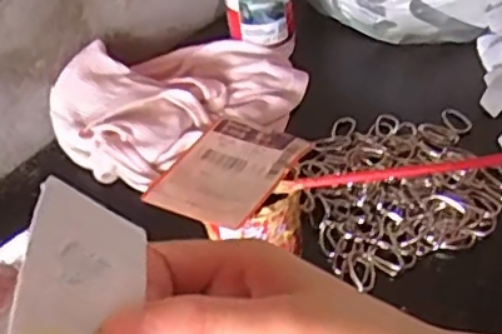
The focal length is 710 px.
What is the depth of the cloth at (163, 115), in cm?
62.5
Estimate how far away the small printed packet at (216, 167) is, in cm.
48.9
